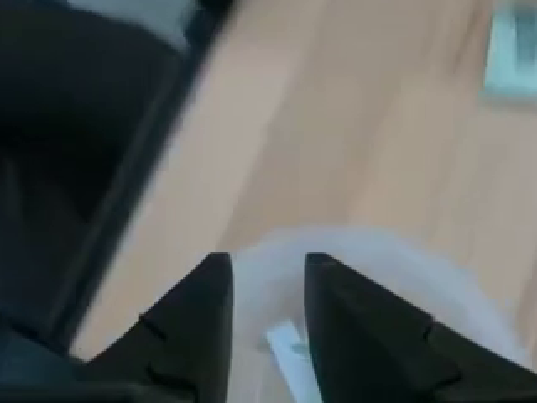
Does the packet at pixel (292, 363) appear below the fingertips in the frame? yes
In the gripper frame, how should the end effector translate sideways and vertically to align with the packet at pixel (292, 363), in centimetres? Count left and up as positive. -2.0, -8.1
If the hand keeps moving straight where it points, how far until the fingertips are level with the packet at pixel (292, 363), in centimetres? 7.2
